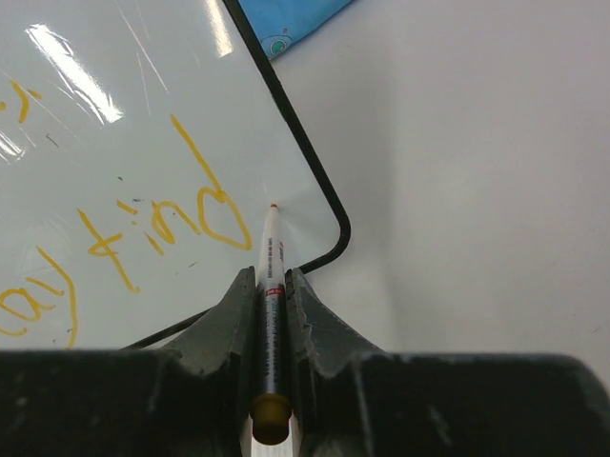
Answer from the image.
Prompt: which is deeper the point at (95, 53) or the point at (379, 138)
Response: The point at (379, 138).

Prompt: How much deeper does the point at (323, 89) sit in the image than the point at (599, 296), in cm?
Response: 10.6 centimetres.

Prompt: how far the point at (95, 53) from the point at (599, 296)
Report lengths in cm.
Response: 28.0 centimetres.

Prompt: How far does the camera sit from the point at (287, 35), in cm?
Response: 34.2 centimetres.

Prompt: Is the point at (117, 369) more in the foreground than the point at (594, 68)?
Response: Yes.

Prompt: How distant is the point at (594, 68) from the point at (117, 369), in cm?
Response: 33.9 centimetres.

